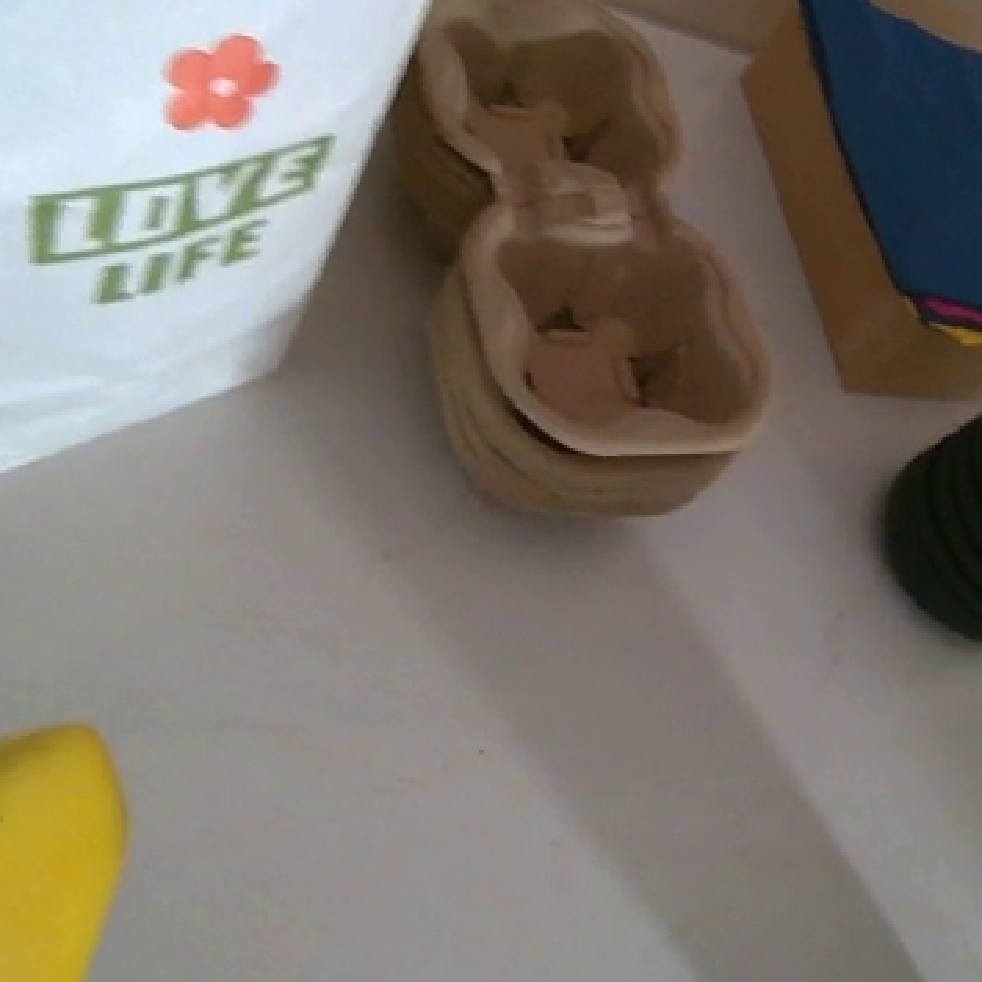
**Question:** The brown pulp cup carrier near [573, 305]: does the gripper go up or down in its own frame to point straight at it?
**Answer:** Down

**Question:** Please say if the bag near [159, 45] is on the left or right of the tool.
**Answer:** Left

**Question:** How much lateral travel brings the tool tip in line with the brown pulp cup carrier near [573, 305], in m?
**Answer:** Left by 0.024 m

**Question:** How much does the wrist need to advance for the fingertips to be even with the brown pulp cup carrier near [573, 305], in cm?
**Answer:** 30.4 cm

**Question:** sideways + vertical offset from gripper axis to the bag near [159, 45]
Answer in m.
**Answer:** Left by 0.096 m and up by 0.037 m

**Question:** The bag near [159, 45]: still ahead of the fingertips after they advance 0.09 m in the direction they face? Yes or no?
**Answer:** Yes

